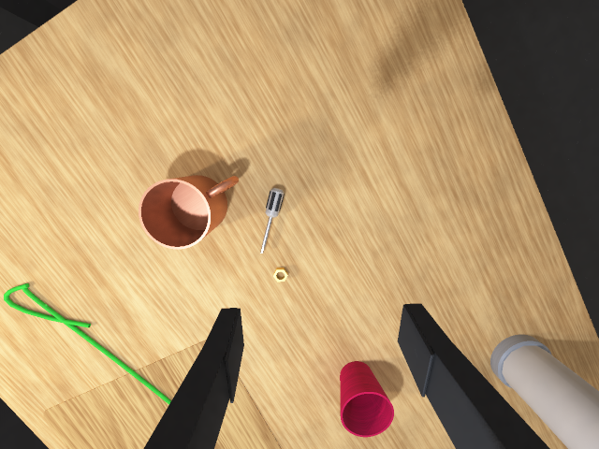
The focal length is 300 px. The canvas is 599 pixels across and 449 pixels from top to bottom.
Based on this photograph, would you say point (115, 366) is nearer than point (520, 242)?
No

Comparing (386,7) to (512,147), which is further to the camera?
(512,147)

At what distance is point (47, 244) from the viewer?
17.44 inches

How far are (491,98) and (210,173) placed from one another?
40.8 cm

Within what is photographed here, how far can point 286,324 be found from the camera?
0.478 meters

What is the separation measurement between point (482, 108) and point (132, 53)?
480mm

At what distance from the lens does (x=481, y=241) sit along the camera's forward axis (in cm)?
45.5

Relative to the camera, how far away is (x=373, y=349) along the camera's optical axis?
0.491 m

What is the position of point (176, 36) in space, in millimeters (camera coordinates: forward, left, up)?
(388, 161, 246)

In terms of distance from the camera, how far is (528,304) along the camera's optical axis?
47.9cm

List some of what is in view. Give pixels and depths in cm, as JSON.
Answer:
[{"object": "mug", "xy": [183, 210], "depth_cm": 43.2}, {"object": "nut", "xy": [280, 278], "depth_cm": 45.7}, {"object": "screwdriver", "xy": [272, 210], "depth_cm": 41.9}, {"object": "cup", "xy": [363, 407], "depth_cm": 47.0}]

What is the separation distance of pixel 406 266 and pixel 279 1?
409 mm

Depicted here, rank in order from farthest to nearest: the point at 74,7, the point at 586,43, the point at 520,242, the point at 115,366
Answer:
the point at 586,43 → the point at 115,366 → the point at 520,242 → the point at 74,7

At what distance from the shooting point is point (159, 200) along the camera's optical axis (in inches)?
15.30

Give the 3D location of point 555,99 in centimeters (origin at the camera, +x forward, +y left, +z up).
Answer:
(111.8, -96.4, 47.0)

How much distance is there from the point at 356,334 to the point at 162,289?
1.037ft

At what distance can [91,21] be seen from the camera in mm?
382

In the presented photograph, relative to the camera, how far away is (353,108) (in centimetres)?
41.1
